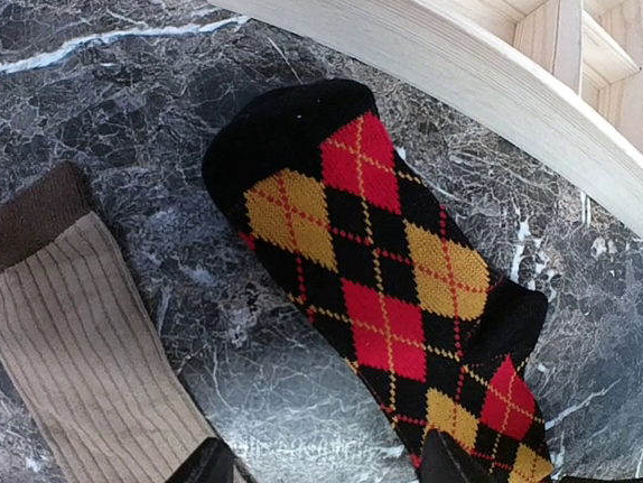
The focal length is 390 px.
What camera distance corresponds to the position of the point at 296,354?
0.16 metres

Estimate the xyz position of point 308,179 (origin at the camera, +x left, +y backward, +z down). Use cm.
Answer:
(0.5, -15.1, -2.4)

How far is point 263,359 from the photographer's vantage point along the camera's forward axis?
153 millimetres

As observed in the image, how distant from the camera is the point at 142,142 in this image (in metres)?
0.14

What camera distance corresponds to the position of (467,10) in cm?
17.6

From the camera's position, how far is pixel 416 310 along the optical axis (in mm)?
160

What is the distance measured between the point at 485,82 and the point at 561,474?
0.24m

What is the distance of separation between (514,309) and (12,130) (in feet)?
0.82

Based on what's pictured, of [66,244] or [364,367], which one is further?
[364,367]

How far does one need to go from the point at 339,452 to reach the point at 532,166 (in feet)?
0.57

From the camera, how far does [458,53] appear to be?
13.1cm

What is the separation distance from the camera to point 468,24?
0.382ft

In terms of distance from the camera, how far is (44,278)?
0.428ft

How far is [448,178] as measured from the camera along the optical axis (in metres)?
0.17

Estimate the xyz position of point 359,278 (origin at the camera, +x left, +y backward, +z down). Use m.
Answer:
(-0.015, -0.157, 0.015)

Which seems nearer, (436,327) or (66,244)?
(66,244)

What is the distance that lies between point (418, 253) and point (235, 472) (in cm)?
11.2

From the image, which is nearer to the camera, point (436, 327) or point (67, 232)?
point (67, 232)

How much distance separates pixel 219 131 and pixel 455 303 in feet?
0.40

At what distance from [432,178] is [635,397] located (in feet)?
0.77

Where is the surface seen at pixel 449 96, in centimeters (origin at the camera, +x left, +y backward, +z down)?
(-6.0, -16.5, -6.8)
